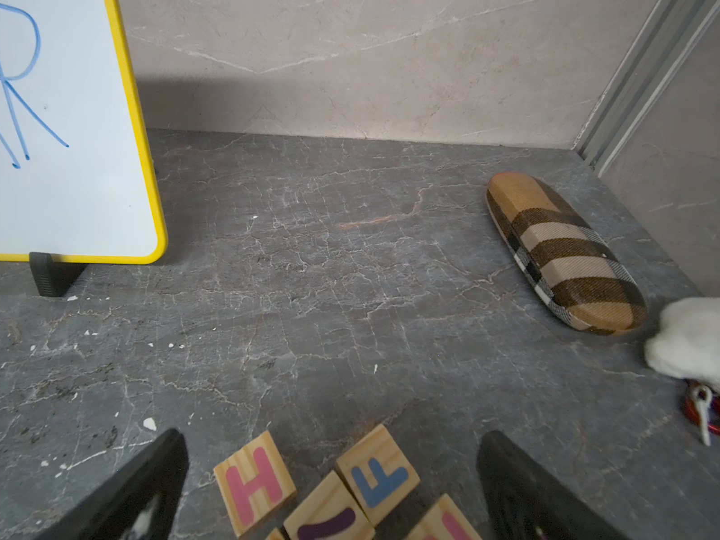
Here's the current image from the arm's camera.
How far sideways must you move the gripper to be aligned with the whiteboard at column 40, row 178 (inches)?
7.9 left
At what distance from the camera does the block at column 253, row 477 appear (inches)? Just the number.
5.7
Tell me how far into the scene the whiteboard sits, measured from the camera. (Unit: inches) Just the number.
7.9
